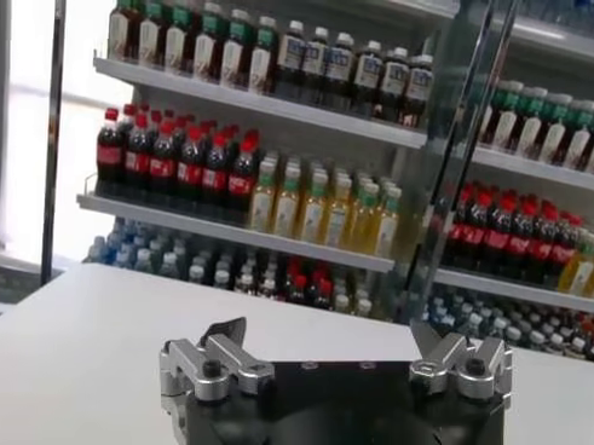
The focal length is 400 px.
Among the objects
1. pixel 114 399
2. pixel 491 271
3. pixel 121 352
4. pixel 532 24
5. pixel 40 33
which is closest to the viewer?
pixel 114 399

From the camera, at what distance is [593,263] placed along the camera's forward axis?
3.833 feet

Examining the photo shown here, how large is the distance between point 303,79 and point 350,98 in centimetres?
13.8

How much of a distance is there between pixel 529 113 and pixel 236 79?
2.680 feet

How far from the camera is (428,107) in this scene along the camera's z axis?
109.3 centimetres

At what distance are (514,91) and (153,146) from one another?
997mm

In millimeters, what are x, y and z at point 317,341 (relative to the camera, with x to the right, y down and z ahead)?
(27, 155, 518)

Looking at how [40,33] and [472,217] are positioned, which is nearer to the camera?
[472,217]

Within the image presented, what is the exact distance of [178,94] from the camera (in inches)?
52.38

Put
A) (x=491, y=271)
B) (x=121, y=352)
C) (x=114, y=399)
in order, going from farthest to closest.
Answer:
1. (x=491, y=271)
2. (x=121, y=352)
3. (x=114, y=399)

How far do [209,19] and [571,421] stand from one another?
1092 millimetres

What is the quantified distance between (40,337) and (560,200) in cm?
163.9

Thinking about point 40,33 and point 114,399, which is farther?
point 40,33

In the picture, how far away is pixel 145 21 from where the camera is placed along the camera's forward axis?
1.02 meters

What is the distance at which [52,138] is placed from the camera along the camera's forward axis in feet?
3.15

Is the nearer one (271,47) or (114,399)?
(114,399)

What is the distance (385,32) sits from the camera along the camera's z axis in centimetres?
126.5

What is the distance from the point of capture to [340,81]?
106.9 centimetres

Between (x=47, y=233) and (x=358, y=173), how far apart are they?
86.1cm

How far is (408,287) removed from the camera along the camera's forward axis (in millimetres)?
1070

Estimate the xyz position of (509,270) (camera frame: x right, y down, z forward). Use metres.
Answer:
(0.637, 0.142, 1.170)

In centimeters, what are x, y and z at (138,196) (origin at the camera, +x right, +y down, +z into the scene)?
(-43.2, -7.1, 110.0)

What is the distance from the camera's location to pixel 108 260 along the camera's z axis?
3.763 feet
